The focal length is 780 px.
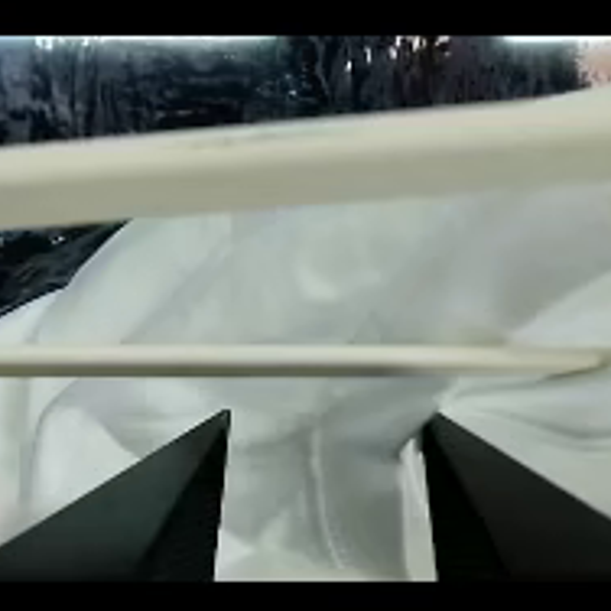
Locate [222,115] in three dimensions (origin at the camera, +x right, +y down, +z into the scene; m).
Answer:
(-0.034, -0.077, 0.319)

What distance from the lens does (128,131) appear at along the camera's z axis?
0.988 ft

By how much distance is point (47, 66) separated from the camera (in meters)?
0.286

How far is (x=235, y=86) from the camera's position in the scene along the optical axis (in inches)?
12.61

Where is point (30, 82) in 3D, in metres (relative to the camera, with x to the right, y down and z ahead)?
(-0.099, -0.080, 0.283)

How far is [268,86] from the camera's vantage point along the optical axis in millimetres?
327

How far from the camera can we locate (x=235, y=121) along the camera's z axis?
0.322m

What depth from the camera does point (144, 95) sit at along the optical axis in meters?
0.303

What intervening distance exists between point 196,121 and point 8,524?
6.60 inches

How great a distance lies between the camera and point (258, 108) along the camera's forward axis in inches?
12.87

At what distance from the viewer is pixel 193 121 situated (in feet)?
1.028

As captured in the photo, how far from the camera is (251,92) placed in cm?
32.4

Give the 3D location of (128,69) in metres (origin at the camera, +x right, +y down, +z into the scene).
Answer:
(-0.067, -0.090, 0.299)
